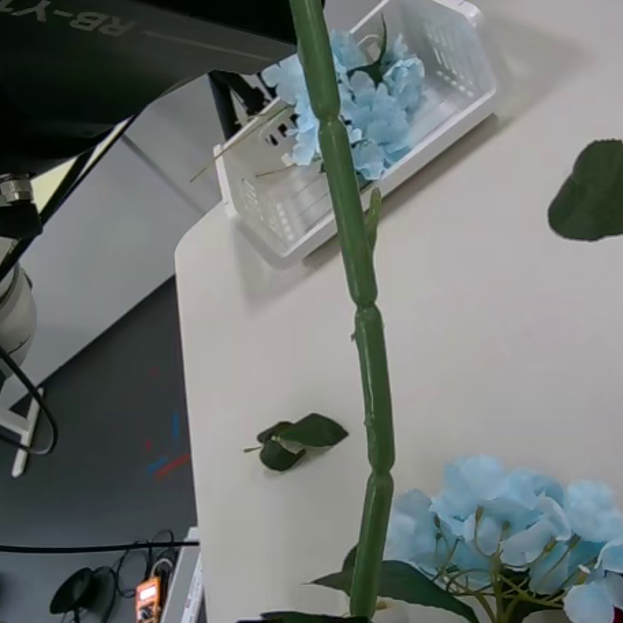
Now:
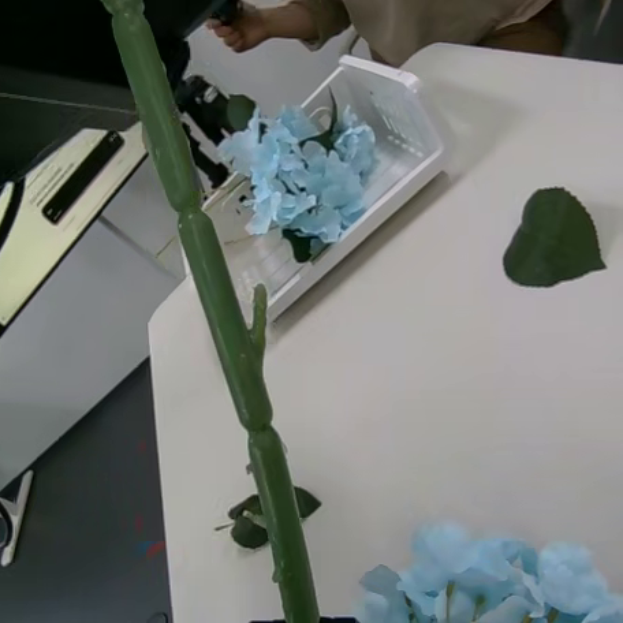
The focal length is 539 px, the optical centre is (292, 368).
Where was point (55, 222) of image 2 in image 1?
hidden
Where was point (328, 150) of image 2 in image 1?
[377, 83]
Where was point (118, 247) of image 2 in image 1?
[138, 170]
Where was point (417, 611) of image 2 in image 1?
[446, 531]
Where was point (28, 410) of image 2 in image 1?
[41, 329]
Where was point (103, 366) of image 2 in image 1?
[116, 291]
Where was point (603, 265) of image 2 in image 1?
out of view
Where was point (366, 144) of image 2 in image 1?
[415, 78]
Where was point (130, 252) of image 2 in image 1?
[150, 175]
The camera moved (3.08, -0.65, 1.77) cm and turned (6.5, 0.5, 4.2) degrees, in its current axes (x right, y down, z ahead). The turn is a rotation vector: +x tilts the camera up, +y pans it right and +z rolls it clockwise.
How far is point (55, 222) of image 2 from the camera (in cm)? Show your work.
Same point in image 1: hidden, so can't triangulate
Depth by eye ≈ 182.0 cm
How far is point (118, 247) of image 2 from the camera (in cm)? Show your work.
Same point in image 1: (138, 170)
Lens distortion: small
With the camera's turn undone = (138, 170) rotated by (-6.5, -0.5, -4.2) degrees = (127, 248)
Disparity in x = 127 - 118 = 9 px, too small to triangulate
Depth by eye ≈ 240.6 cm
